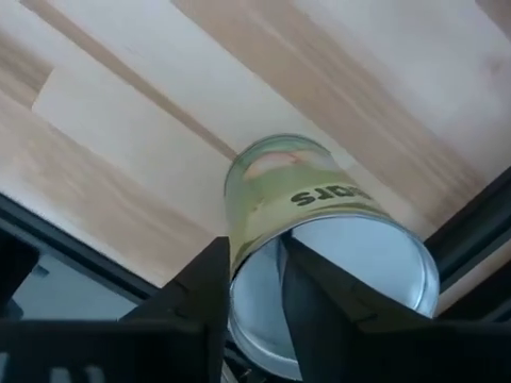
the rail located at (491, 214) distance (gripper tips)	16.3 cm
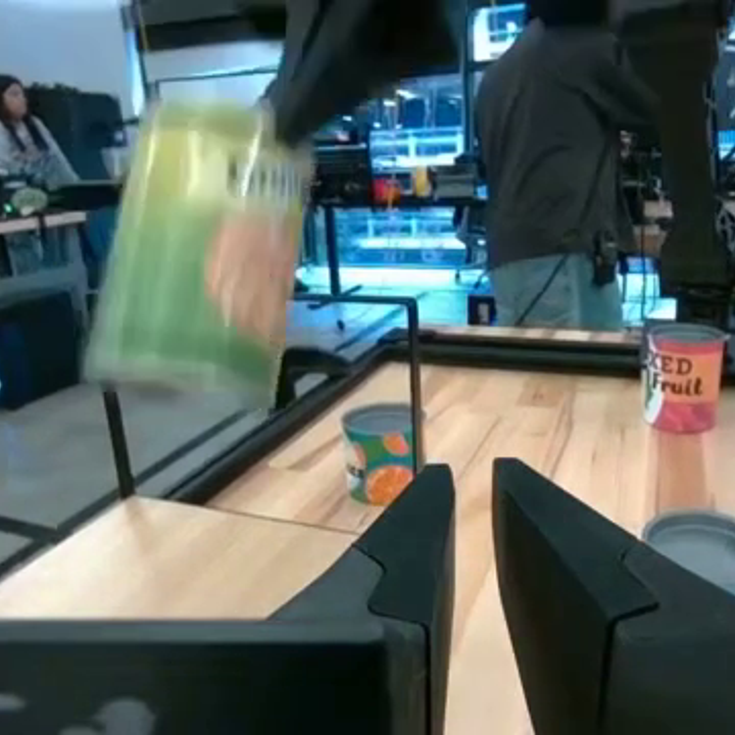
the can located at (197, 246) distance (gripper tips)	14.5 cm
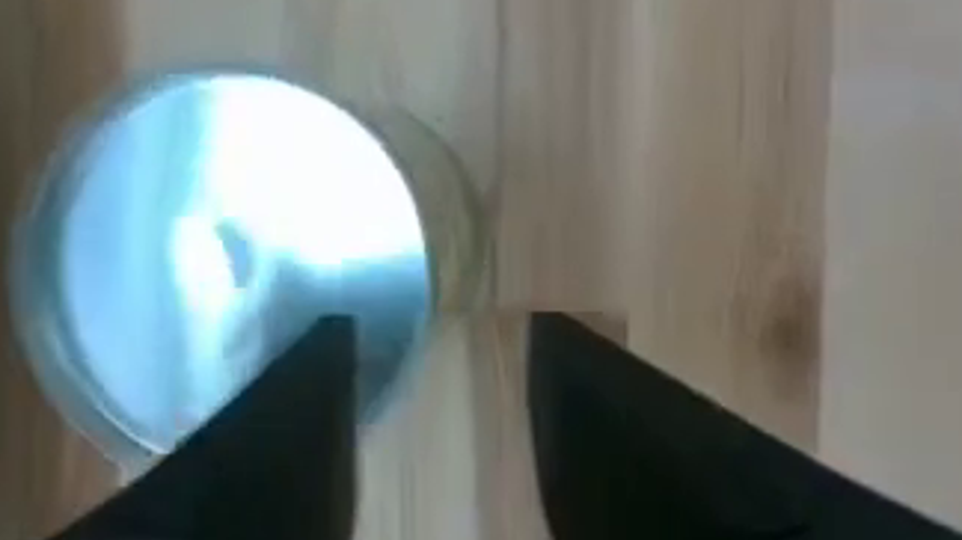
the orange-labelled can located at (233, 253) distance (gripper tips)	4.6 cm
